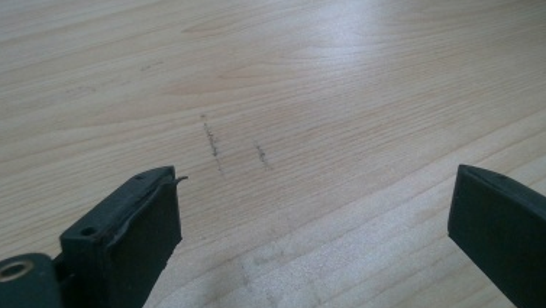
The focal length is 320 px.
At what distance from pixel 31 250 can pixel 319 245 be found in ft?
0.401

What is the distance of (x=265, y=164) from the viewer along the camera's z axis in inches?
6.01

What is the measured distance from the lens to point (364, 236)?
0.425ft

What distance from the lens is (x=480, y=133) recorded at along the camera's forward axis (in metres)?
0.157

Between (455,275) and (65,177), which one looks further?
(65,177)

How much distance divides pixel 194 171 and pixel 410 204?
0.330 feet

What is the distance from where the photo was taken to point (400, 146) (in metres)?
0.155

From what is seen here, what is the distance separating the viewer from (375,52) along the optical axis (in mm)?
195

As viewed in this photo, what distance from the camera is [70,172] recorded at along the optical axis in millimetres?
156

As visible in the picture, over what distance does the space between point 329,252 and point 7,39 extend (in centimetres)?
25.6

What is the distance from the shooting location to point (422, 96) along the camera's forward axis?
0.173 m

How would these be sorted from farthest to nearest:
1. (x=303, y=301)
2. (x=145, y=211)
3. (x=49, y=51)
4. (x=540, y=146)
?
1. (x=49, y=51)
2. (x=540, y=146)
3. (x=303, y=301)
4. (x=145, y=211)

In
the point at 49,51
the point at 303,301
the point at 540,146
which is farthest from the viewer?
the point at 49,51

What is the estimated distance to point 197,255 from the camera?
12.9 centimetres

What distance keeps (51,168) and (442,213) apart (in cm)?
18.7

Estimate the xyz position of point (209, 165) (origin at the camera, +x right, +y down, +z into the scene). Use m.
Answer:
(-0.031, 0.006, 0.154)

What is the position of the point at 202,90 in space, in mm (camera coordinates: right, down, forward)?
(-41, -37, 184)

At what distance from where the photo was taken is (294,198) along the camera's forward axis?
141 mm

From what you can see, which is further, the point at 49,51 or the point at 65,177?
the point at 49,51

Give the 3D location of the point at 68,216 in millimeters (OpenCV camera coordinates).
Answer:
(-92, 28, 142)

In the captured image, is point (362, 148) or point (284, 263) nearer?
point (284, 263)

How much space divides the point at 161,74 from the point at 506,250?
0.187 m

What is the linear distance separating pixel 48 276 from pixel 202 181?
9.2 cm
